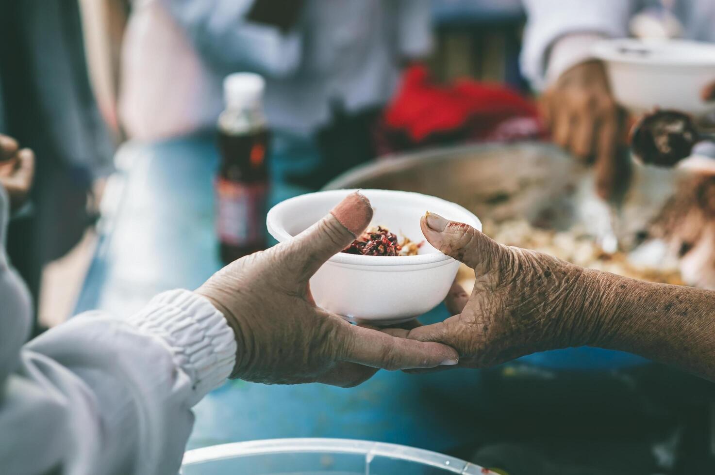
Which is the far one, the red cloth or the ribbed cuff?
The red cloth.
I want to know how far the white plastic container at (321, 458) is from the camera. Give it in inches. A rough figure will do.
25 inches.
